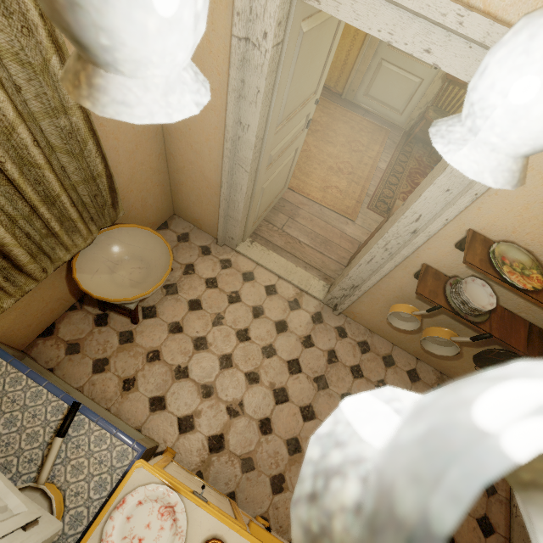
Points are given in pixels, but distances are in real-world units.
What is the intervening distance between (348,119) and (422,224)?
4.03 m

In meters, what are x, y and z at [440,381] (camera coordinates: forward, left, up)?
(2.77, -1.73, -1.12)

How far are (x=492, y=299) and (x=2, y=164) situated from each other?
278 cm

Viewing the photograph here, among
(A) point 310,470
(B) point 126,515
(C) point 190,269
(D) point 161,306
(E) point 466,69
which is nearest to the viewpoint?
(A) point 310,470

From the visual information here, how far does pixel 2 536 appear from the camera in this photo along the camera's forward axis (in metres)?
0.61

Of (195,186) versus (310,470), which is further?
(195,186)

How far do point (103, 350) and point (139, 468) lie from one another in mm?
1415

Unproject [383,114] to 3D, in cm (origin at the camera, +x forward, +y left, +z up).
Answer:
(521, -216, 301)

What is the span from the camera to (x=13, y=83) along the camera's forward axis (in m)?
1.18

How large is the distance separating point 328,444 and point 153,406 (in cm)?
235

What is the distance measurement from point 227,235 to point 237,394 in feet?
5.05

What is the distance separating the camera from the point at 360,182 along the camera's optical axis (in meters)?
4.06

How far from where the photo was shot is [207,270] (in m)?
2.83

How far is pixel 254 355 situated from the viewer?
2.50 m

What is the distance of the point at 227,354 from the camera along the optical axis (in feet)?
8.05

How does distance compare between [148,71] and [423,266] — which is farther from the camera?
[423,266]

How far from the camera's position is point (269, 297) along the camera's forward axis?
282cm

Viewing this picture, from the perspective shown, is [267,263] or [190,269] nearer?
[190,269]

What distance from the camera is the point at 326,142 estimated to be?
439cm

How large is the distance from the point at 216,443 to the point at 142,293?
4.23ft

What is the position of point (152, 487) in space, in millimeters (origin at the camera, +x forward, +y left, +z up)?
(1088, 478, -865)

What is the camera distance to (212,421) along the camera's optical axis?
218 centimetres

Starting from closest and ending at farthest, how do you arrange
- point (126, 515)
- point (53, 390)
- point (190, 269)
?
1. point (126, 515)
2. point (53, 390)
3. point (190, 269)
